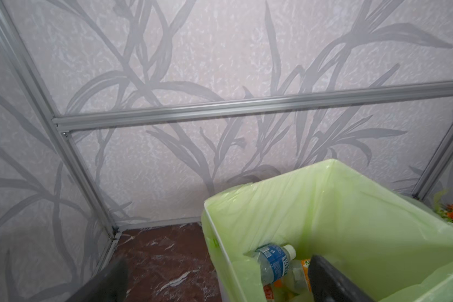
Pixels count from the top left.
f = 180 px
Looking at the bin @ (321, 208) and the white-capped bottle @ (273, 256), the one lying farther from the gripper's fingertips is the bin.
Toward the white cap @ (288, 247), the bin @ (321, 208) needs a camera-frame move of 7 cm left, 9 cm down and 1 cm forward.
